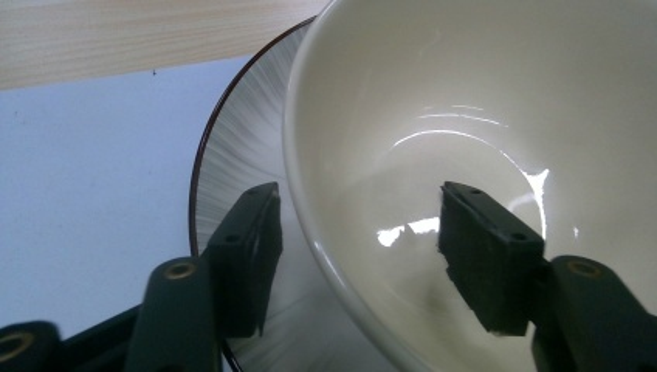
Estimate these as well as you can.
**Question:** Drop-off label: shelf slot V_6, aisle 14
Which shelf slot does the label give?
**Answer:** Slot V_6

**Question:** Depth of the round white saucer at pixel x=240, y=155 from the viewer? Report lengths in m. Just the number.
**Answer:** 0.119

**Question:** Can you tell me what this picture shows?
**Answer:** A dark two-fingered gripper is held open over the edge of a shiny cream bowl, which sits on a dark-rimmed plate on a white and wood-toned surface.

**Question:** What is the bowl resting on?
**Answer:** The bowl appears to be sitting on a plate with a dark rim.

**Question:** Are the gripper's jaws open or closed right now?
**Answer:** The gripper is open, with a wide gap between its two jaws.

